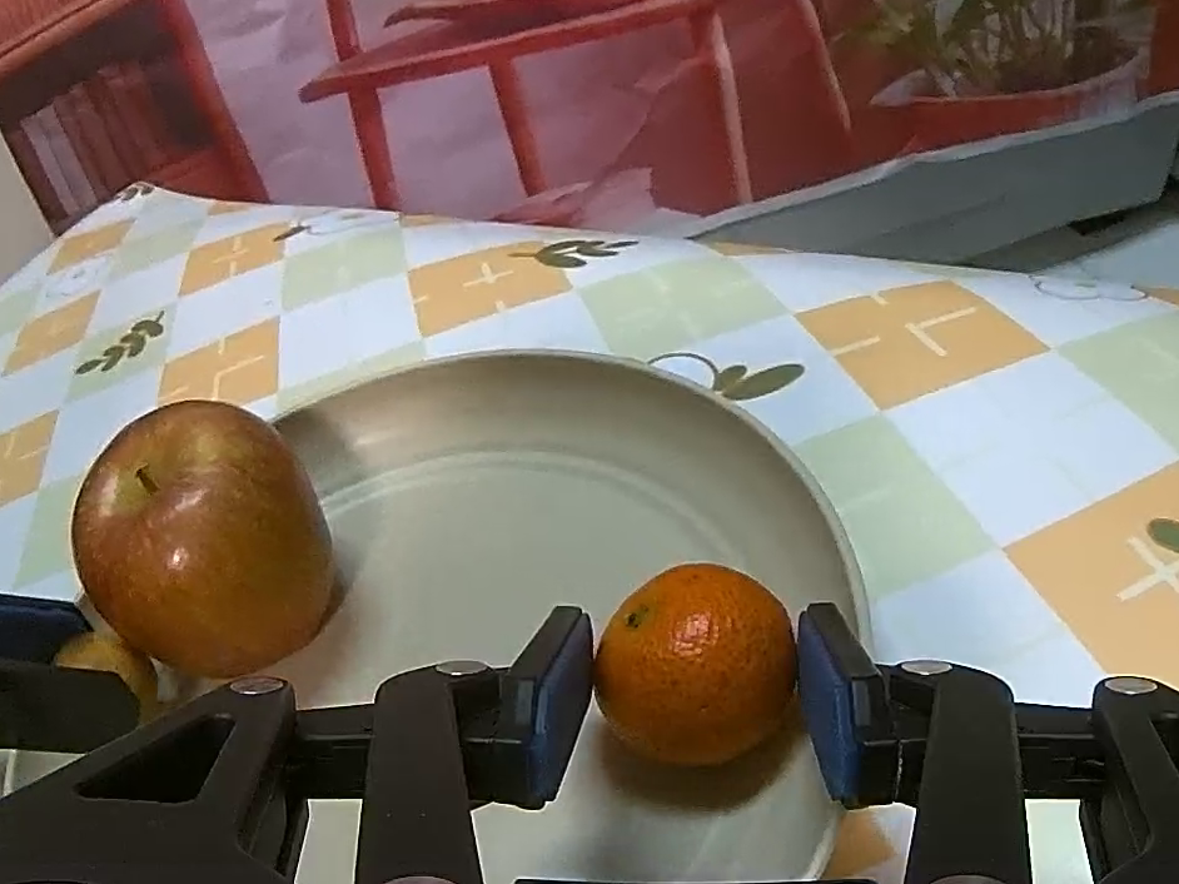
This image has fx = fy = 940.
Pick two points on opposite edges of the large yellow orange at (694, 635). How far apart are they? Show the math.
True span ≈ 3.2 cm
Opposite edges: (694, 564), (694, 765)
Span in the image = 765 - 564 = 201 px
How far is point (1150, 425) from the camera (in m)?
0.219
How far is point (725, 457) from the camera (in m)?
0.208
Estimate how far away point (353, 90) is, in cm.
72.5
